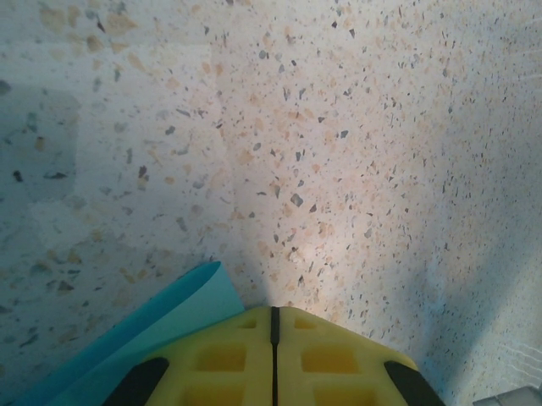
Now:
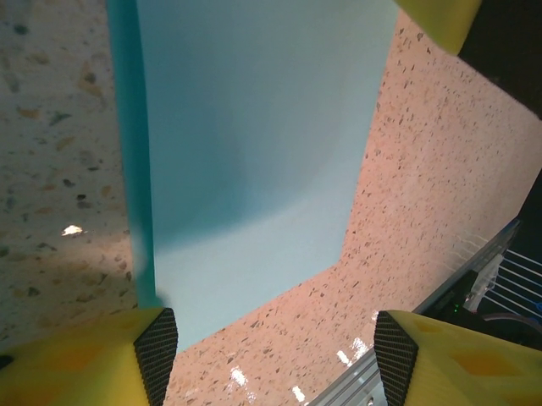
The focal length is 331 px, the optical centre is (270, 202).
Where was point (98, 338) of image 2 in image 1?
on the gripper
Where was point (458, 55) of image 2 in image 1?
moved
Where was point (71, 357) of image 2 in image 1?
on the gripper
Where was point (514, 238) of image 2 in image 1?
out of view
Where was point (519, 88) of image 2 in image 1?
moved
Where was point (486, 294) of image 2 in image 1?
out of view
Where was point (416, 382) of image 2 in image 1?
on the gripper
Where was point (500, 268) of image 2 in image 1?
out of view
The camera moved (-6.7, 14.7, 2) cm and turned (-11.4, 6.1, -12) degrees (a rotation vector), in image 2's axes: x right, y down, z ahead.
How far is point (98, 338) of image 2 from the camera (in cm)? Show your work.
In image 1: it moves with the camera, so can't triangulate
Depth ≈ 7.1 cm
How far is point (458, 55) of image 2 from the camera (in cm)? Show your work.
In image 1: it moved, so can't triangulate
Depth ≈ 6.0 cm
